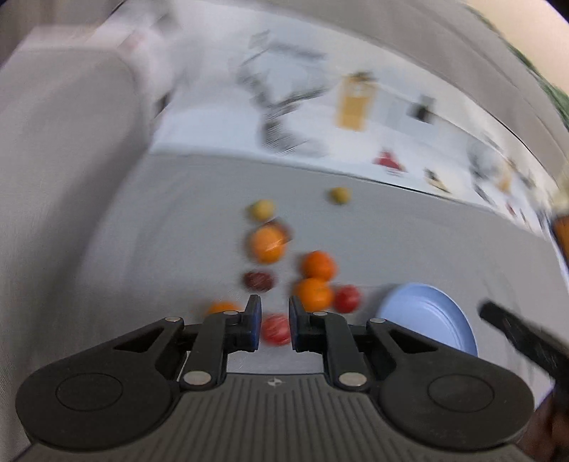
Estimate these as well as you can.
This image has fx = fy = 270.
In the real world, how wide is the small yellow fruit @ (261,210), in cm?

Around 2.9 centimeters, I'd say.

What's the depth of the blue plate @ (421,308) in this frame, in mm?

About 317 millimeters from the camera.

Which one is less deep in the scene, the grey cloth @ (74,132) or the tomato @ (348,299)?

The nearer one is the grey cloth.

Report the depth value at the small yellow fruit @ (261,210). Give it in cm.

Roughly 31.5 centimeters from the viewpoint.

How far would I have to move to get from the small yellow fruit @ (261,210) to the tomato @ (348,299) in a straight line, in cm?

Just about 14.4 centimeters.

